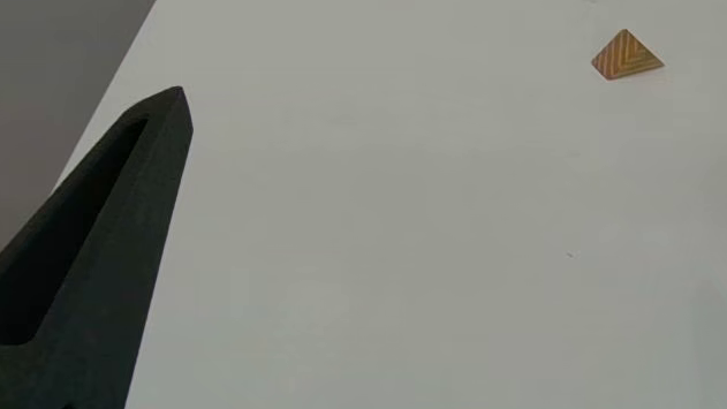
how about the spot at (131, 317), is it farther than 0.05 metres from the camera
Reply YES or NO. YES.
How far into the scene is the spot at (499, 172), counting from the camera in m? Roughly is fine. Tell me briefly. The camera is 0.46 metres from the spot at (499, 172).
Quick one: depth of the spot at (294, 180) in m? Roughly is fine. Tell me briefly. Its depth is about 0.47 metres.
Am I right that the spot at (240, 234) is closer to the camera than the spot at (423, 402), or not? Reply YES or NO. NO.
